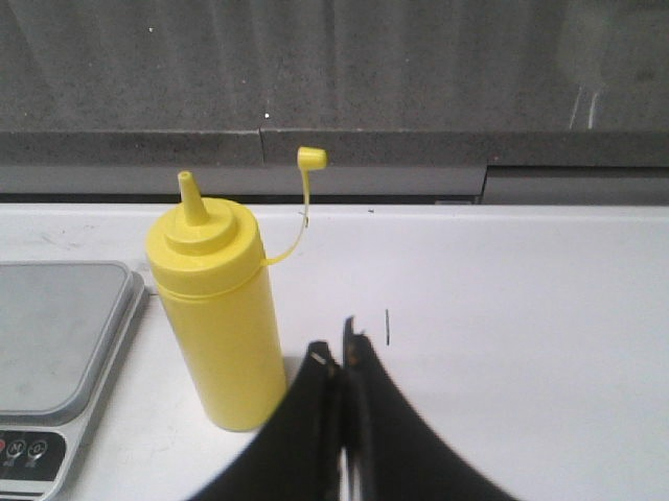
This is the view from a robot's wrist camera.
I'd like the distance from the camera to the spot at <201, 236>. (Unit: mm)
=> ~259 mm
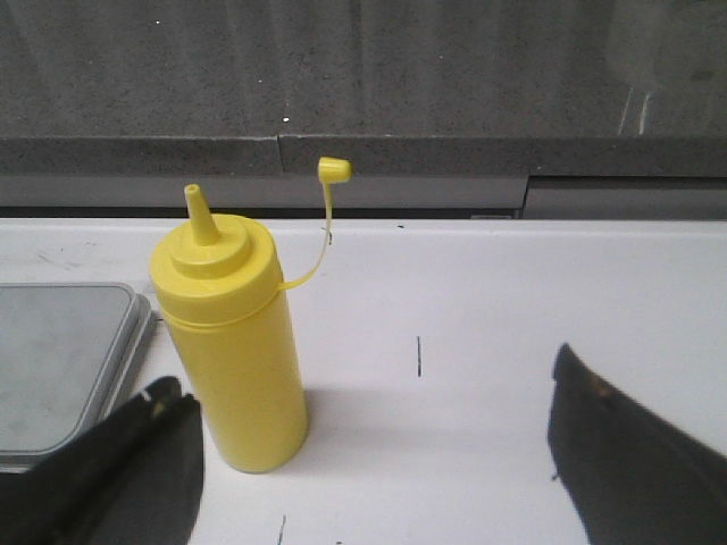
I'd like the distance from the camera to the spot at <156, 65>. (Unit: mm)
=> ~608 mm
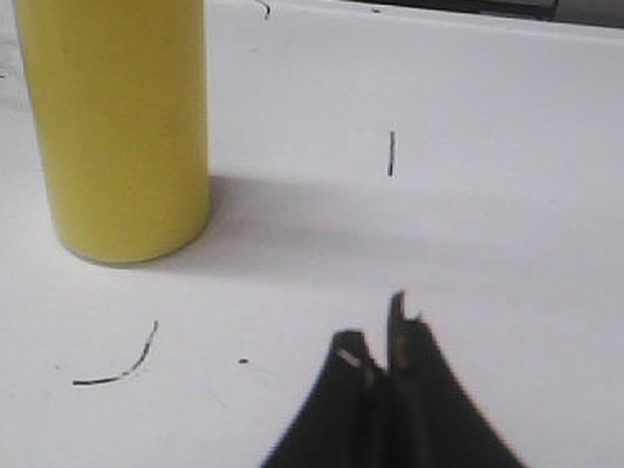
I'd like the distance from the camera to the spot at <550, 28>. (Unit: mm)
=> ~509 mm
